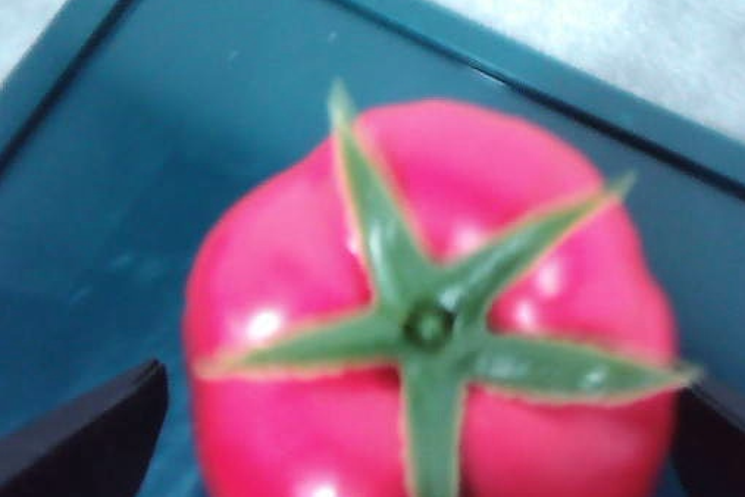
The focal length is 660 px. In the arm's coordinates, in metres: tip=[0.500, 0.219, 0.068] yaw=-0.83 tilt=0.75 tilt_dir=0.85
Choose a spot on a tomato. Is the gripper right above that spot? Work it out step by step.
Tomato: pixel (428, 356)
Where the gripper would land: (415, 379)
Offset right in the picture ≈ 0.005 m
Offset up in the picture ≈ -0.003 m
Picture right, in the arm's axes = (cos(yaw), sin(yaw)) = (cos(-0.83), sin(-0.83)) = (0.675, -0.738)
Picture up, in the arm's axes = (-sin(yaw), cos(yaw)) = (0.738, 0.675)
Move = offset right × picture right + offset up × picture up = 0.005 × (0.675, -0.738) + (-0.003) × (0.738, 0.675) = (0.001, -0.006) m
New position = tip + move = (0.500, 0.219) + (0.001, -0.006) = (0.501, 0.213) m
Distance to move = √(0.001² + (-0.006)²) = 0.006 m
Lined up (within 0.02 m)? 0.006 < 0.02, so yes
